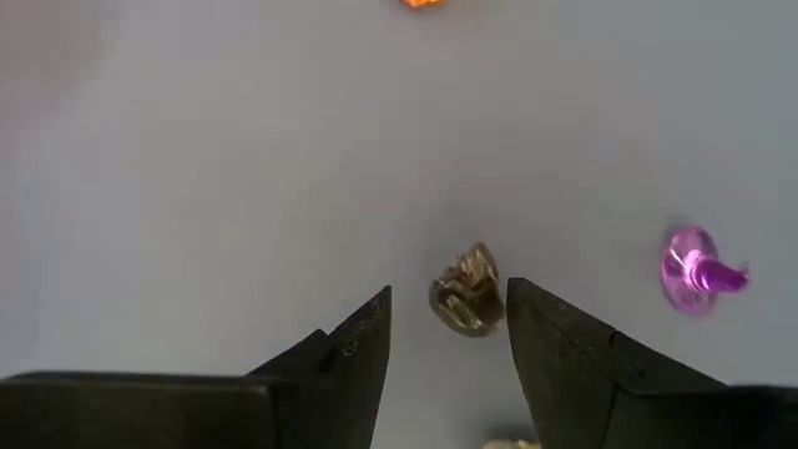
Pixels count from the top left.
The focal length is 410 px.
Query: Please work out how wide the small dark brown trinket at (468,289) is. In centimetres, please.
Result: My estimate is 2.1 centimetres.
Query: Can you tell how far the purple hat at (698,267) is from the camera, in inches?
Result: It's about 4.3 inches away.
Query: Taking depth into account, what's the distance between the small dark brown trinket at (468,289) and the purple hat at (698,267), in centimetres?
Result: About 6.3 centimetres, straight-line.
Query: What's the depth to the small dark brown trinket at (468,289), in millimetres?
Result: 112 millimetres from the camera.
